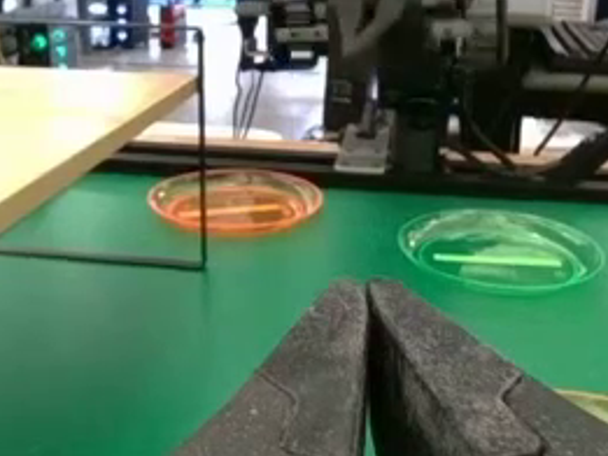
Depth estimate for pixel [457, 222], please.
(a) 44.5 cm
(b) 96.8 cm
(c) 30.1 cm
(d) 65.6 cm
d
Depth estimate for pixel [499, 287], please.
(a) 97.5 cm
(b) 54.8 cm
(c) 30.8 cm
(d) 173.3 cm
b
Depth estimate for pixel [564, 196], please.
(a) 171.8 cm
(b) 48.9 cm
(c) 74.4 cm
(d) 113.0 cm
c
Depth estimate for pixel [571, 336], please.
(a) 99.6 cm
(b) 202.4 cm
(c) 49.0 cm
c
Depth estimate for pixel [182, 412], please.
(a) 66.2 cm
(b) 41.0 cm
b
Depth estimate for pixel [429, 387], please.
(a) 7.4 cm
(b) 4.7 cm
a
